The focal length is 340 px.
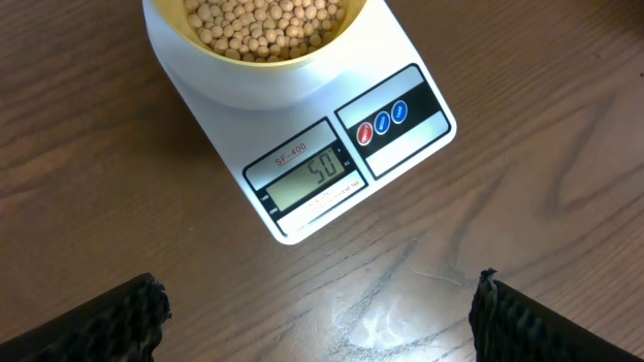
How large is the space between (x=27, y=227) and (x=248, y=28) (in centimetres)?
20.2

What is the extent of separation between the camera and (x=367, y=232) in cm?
24.4

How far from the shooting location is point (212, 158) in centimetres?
23.8

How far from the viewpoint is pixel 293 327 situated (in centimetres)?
23.8

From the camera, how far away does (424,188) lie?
0.249 meters

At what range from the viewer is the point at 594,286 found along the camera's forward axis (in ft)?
0.841

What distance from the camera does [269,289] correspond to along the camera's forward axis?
23.7cm

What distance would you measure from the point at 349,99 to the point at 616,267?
246 millimetres

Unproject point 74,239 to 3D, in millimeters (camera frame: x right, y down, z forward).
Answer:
(-170, 41, 228)

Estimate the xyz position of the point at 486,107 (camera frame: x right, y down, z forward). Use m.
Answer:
(0.126, -0.056, 0.255)

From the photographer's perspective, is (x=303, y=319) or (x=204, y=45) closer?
(x=204, y=45)

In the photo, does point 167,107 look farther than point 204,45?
Yes

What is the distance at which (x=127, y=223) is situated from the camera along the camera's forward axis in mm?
231

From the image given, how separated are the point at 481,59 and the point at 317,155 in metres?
0.151

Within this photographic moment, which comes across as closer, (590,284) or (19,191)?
(19,191)

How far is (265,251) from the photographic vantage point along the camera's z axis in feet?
0.782

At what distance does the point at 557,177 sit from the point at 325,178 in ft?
0.600

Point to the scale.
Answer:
[403,159]
